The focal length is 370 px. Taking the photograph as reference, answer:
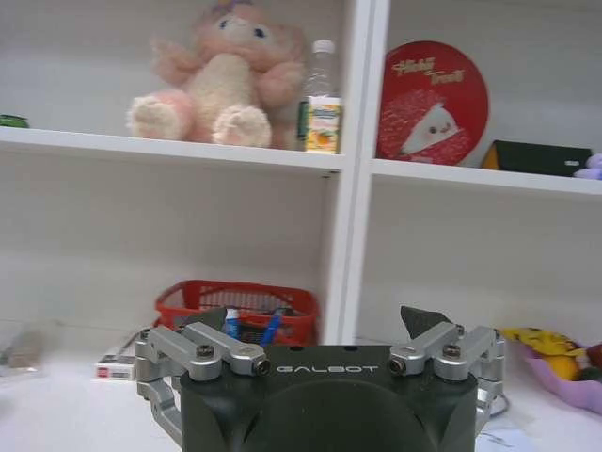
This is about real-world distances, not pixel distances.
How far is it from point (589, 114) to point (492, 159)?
0.25 meters

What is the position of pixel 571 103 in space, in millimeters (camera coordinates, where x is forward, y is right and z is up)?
(682, 516, 236)

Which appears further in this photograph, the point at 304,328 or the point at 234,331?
the point at 304,328

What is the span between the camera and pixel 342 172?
18.04 inches

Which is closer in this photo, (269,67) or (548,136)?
(269,67)

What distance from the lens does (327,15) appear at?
0.67m

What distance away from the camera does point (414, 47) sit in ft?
1.98

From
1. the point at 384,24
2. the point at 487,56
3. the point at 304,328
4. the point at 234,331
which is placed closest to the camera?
the point at 384,24

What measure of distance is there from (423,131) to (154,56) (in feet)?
1.47

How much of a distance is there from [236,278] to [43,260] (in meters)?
0.38

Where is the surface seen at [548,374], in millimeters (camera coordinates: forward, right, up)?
(595, 413, -237)

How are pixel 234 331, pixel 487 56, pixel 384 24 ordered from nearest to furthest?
1. pixel 384 24
2. pixel 234 331
3. pixel 487 56

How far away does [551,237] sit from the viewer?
0.71 meters

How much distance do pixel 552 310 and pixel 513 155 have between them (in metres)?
0.34

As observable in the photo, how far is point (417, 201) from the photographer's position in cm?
70.4

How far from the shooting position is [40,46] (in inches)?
26.46

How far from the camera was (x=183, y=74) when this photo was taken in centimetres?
57.7

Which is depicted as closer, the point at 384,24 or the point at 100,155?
the point at 384,24

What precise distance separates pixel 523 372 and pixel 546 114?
0.49 meters

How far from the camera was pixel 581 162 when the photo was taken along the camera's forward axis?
60.6 centimetres

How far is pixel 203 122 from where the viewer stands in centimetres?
54.1

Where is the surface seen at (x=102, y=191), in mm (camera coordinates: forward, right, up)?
(698, -368, 72)

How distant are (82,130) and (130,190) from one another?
14.2 centimetres
